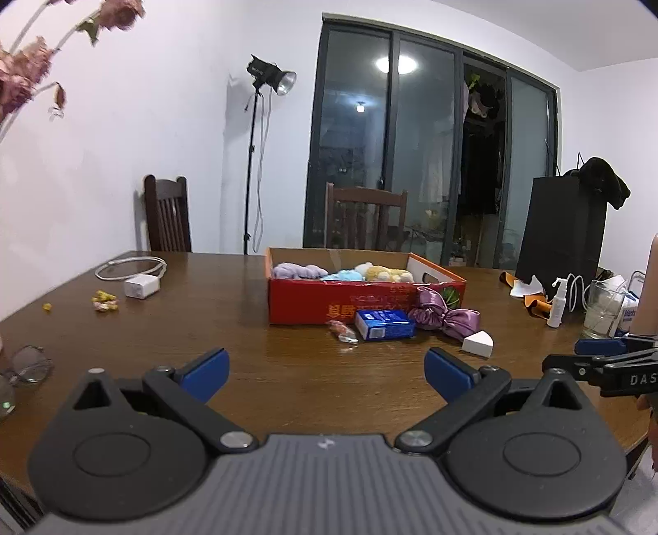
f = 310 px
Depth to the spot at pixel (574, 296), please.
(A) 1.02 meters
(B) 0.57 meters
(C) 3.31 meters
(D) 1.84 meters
B

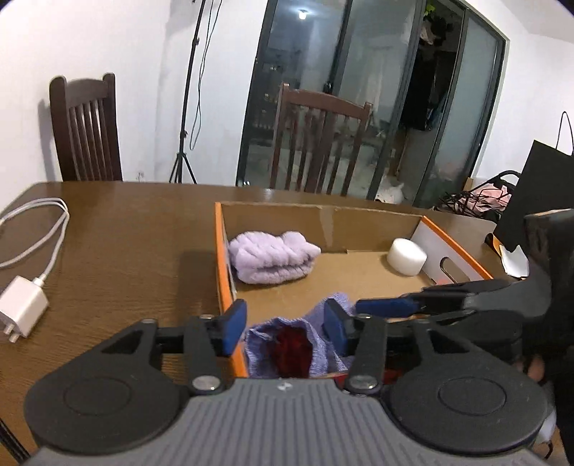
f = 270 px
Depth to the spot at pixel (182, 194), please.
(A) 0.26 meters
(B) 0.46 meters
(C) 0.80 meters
B

